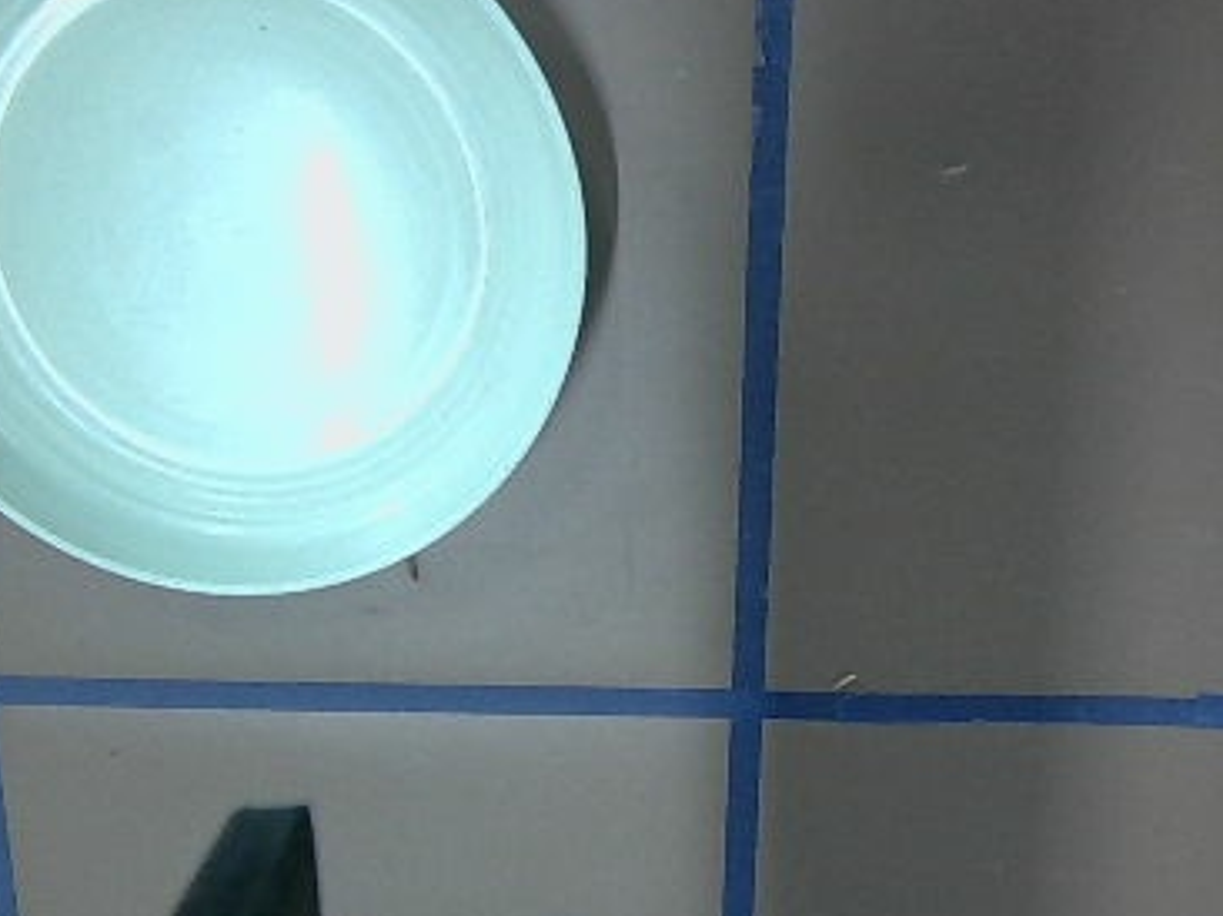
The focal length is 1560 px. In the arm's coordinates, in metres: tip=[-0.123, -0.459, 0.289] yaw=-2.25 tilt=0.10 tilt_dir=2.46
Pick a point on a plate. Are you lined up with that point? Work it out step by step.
Plate: pixel (212, 215)
Spot straight below the gripper: (735, 284)
Offset right in the picture: about -0.142 m
Offset up in the picture: about 0.023 m
Picture right, in the arm's axes = (cos(yaw), sin(yaw)) = (cos(-2.25), sin(-2.25)) = (-0.628, -0.778)
Picture up, in the arm's axes = (-sin(yaw), cos(yaw)) = (0.778, -0.628)
Move = offset right * picture right + offset up * picture up = -0.142 * (-0.628, -0.778) + 0.023 * (0.778, -0.628) = (0.107, 0.096) m
Target = tip + move = (-0.123, -0.459) + (0.107, 0.096) = (-0.016, -0.363) m
Length of the move = sqrt(0.107^2 + 0.096^2) = 0.144 m
Lined up (within 0.02 m)? 0.144 >= 0.02, so no
